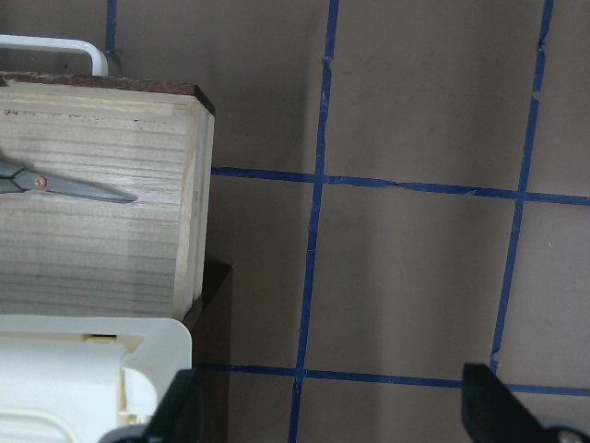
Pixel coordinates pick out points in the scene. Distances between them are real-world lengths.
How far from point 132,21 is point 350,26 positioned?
242 millimetres

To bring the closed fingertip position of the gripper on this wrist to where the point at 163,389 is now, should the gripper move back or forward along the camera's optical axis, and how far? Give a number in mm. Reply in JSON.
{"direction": "forward", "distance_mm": 78}

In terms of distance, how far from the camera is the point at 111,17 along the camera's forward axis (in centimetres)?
46.9

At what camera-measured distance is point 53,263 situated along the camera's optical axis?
0.381 m

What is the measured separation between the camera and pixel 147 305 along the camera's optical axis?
1.257ft

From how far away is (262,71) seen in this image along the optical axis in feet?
1.569

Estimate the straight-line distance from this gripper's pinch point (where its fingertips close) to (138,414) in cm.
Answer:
13.1

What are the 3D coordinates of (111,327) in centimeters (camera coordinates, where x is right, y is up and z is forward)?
(-12.6, -7.2, 28.3)

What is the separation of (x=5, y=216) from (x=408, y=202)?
40.9 centimetres

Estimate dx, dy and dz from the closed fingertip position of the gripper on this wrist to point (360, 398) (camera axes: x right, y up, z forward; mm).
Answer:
(65, -164, 373)

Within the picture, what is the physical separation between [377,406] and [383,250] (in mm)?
199

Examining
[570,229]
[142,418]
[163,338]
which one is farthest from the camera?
[570,229]

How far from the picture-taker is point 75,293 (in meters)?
0.382

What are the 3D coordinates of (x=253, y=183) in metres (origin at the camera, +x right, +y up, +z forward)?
(-0.055, 0.041, 0.495)

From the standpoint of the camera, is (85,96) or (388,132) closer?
(85,96)

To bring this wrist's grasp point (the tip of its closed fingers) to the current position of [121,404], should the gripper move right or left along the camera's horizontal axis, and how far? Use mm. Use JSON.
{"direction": "left", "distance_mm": 109}

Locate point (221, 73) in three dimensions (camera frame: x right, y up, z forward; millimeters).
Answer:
(-88, 163, 478)

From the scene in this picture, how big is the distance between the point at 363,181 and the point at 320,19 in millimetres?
186

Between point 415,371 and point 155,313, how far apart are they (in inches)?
12.84

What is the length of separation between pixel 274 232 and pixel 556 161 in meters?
0.339

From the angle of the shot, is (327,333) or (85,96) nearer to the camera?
(85,96)

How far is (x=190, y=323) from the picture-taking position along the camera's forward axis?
1.048 ft

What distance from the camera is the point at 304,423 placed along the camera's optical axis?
1.757ft

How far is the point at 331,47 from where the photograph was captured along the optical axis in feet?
1.560

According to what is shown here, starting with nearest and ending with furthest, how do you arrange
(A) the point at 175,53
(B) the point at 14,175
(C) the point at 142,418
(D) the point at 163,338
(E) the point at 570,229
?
(C) the point at 142,418
(D) the point at 163,338
(B) the point at 14,175
(A) the point at 175,53
(E) the point at 570,229

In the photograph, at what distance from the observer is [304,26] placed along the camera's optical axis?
47.2 centimetres

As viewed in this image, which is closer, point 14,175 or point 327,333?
point 14,175
